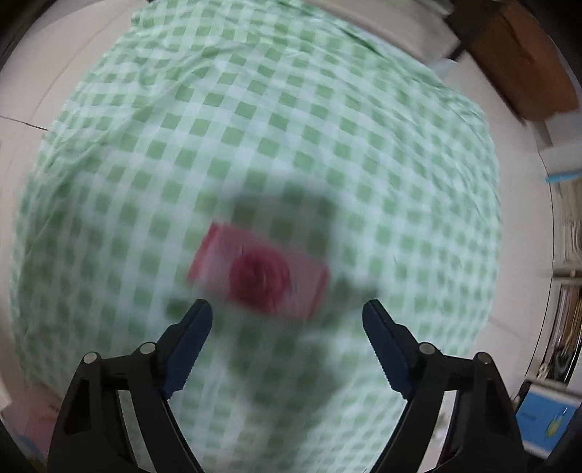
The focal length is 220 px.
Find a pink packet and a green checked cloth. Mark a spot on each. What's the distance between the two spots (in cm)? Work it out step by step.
Pink packet: pixel (235, 265), depth ≈ 12.4 cm
Green checked cloth: pixel (269, 117), depth ≈ 13.1 cm
Difference across the image ≈ 9.7 cm
Depth difference = 13.1 - 12.4 = 0.7 cm
Straight-line distance = √(difference across the image² + depth difference²) = √(9.7² + 0.7²) = 9.7 cm
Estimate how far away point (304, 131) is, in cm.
13.5
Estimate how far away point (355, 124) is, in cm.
14.3
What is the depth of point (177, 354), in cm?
6.8
